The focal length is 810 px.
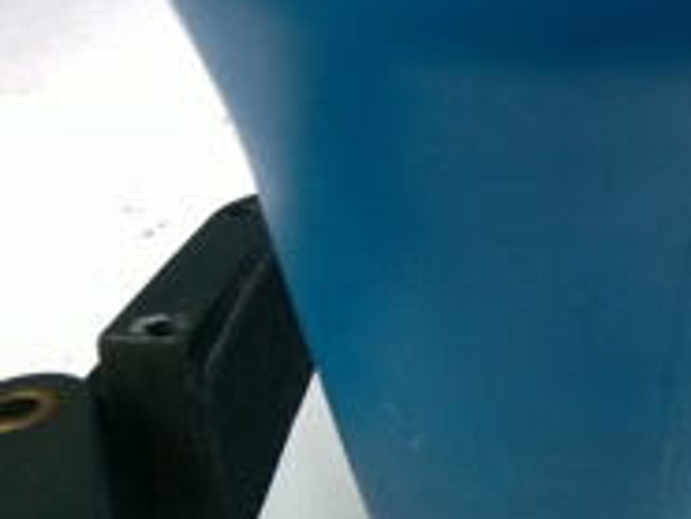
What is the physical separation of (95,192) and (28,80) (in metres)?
0.078

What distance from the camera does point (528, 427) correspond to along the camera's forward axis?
0.060 meters

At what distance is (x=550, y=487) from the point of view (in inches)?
2.53

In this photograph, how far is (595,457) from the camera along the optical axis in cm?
6.0

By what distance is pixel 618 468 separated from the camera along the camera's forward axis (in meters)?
0.061

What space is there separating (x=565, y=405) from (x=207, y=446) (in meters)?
0.032

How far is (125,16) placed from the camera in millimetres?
338

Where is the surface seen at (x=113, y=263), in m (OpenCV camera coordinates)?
(-0.063, 0.000, 0.242)

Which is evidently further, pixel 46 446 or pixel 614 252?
pixel 46 446

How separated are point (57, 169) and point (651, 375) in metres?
0.252

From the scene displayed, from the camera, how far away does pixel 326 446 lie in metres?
0.189

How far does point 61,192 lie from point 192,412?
0.212m

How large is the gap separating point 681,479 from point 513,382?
0.017 metres

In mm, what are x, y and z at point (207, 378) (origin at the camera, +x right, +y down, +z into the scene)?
(-11, 10, 74)

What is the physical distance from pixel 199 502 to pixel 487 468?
0.083 feet

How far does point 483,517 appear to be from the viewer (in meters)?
0.070

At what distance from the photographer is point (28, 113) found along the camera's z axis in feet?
0.991

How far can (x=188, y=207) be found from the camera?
25.3 cm

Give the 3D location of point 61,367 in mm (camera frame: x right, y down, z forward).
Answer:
(-69, 26, 220)
